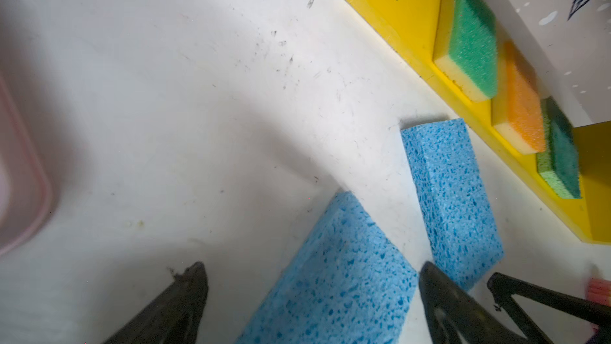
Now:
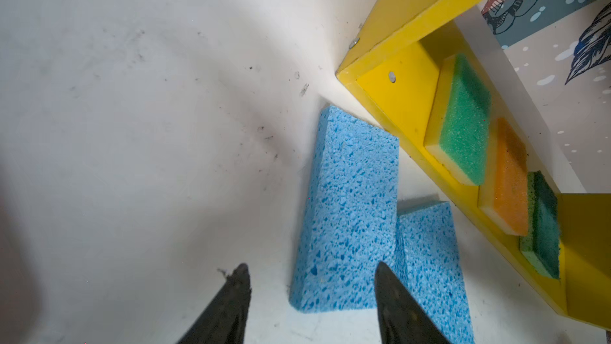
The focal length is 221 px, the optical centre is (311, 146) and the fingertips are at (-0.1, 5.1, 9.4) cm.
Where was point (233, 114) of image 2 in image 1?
[247, 16]
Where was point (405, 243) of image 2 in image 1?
[424, 150]
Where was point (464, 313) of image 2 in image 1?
[490, 221]
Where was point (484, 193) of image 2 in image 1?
[497, 108]
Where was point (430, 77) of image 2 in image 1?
[432, 1]
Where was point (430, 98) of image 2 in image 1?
[434, 19]
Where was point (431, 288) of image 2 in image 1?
[455, 194]
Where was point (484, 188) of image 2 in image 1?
[497, 103]
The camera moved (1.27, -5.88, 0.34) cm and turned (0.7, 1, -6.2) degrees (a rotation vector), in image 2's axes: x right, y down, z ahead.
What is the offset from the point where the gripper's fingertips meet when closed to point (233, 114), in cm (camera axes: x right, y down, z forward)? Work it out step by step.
In image 1: (247, 16)
Lens distortion: small
Without the rotation = (247, 16) rotated by (-0.7, -1, 6.2) degrees = (258, 13)
Parallax in y = 13 − 114 = -101 px
Pixels from centre = 13 − 146 = -133 px
Depth = (focal length × move down − pixels from centre × move ahead) ÷ parallax = (221 × (-5.88) − (-133) × 0.34) ÷ (-101) = (-1299.48 − (-45.22)) ÷ (-101) = -1254.26 ÷ (-101) = 12.4 cm
Right of the camera ≈ -4.3 cm
Down from the camera ≈ -1.6 cm
From the fingertips = (right, down, depth) − fingertips = (-4.3, -1.6, 12.4) − (-0.1, 5.1, 9.4) = (-4.2, -6.7, 3.0) cm
Would the fingertips close on that exact spot? no
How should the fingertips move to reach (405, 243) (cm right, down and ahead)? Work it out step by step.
In image 1: (424, 150)
Lens distortion: small
Without the rotation = (424, 150) rotated by (-0.7, -1, 6.2) degrees = (418, 165)
Parallax in y = 165 − 243 = -78 px
Pixels from centre = 165 − 146 = 19 px
Depth = (focal length × move down − pixels from centre × move ahead) ÷ parallax = (221 × (-5.88) − 19 × 0.34) ÷ (-78) = (-1299.48 − 6.46) ÷ (-78) = -1305.94 ÷ (-78) = 16.7 cm
Right of the camera ≈ 7.2 cm
Down from the camera ≈ 6.9 cm
From the fingertips = (right, down, depth) − fingertips = (7.2, 6.9, 16.7) − (-0.1, 5.1, 9.4) = (7.3, 1.8, 7.3) cm
Would the fingertips close on that exact spot? no
